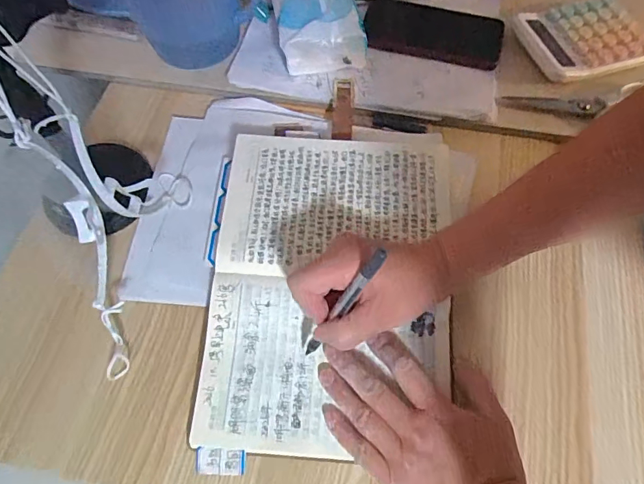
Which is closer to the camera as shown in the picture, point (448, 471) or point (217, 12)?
point (448, 471)

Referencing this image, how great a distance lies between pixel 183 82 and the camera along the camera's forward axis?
0.529 meters

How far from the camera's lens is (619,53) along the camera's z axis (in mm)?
502

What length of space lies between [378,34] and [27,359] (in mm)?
501

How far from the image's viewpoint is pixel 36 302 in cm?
41.8

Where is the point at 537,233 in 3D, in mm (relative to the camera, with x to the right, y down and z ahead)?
(165, -7, 343)

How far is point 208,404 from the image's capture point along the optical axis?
0.362 meters

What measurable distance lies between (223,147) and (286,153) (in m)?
0.086

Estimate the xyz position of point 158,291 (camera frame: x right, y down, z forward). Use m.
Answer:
(-0.150, 0.046, 0.411)

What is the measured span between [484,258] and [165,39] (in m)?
0.430

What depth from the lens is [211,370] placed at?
1.219ft

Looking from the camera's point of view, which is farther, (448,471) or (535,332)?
(535,332)

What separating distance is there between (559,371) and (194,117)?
44.6cm

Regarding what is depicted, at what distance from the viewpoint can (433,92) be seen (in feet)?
1.654

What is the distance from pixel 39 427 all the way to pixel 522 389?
15.72 inches

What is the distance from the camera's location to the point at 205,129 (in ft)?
1.626

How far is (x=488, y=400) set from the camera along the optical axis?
1.112 ft

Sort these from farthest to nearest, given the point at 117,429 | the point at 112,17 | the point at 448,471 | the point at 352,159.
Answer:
the point at 112,17 → the point at 352,159 → the point at 117,429 → the point at 448,471

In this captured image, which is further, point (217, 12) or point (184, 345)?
point (217, 12)

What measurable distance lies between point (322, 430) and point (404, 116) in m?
0.332

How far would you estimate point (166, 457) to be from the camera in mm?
357

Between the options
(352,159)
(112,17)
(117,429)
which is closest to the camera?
(117,429)

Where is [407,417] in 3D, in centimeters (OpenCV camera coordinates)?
(6.2, 12.9, 32.9)
